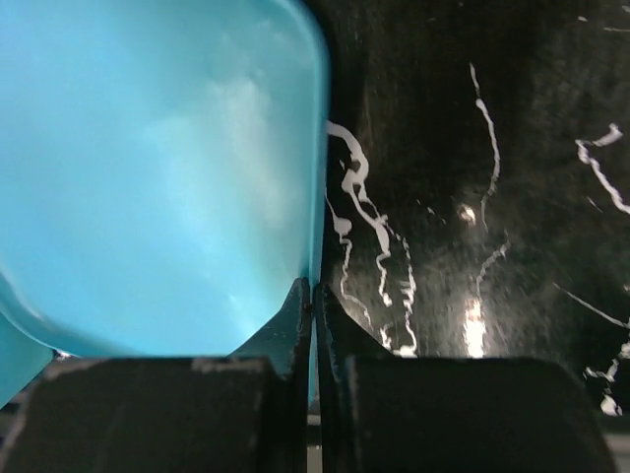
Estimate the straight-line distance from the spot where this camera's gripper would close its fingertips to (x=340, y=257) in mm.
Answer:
17

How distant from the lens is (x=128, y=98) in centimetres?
13.6

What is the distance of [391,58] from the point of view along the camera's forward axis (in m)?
0.113

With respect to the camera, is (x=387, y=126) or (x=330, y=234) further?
(x=330, y=234)

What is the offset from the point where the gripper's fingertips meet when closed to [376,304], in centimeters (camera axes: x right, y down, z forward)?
(2.6, 0.7, 1.4)

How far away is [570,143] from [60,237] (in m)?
0.211

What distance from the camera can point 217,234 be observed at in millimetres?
160

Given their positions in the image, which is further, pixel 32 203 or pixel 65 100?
pixel 32 203

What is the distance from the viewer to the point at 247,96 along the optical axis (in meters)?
0.127

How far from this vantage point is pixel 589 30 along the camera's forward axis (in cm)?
9.8

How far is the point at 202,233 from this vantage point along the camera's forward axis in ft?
0.529

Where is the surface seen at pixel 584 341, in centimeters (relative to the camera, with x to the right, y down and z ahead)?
(10.2, 3.9, 14.7)

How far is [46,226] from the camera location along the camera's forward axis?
0.181 meters

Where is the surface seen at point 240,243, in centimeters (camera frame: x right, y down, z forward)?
(-3.2, 0.1, 15.9)

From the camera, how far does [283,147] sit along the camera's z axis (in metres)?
0.133

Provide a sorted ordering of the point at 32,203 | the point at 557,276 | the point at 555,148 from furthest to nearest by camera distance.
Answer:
the point at 32,203, the point at 557,276, the point at 555,148

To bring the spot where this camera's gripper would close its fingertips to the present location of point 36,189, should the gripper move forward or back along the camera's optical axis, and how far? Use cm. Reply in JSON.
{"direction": "forward", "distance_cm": 2.0}

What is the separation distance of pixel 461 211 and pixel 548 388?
0.107 m

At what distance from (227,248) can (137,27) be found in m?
0.085

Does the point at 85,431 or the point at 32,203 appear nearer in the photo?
the point at 85,431

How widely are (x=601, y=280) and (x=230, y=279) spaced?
0.467ft

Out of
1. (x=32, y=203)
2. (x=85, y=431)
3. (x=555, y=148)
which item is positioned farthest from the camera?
(x=32, y=203)

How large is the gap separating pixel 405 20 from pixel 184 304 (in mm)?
151

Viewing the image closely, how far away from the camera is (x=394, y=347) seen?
0.569 feet

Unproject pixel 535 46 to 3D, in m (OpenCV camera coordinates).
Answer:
(0.059, -0.052, 0.103)

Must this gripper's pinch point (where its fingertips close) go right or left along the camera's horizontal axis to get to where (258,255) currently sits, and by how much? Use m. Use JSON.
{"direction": "left", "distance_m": 0.023}

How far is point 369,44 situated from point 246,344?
0.297 ft
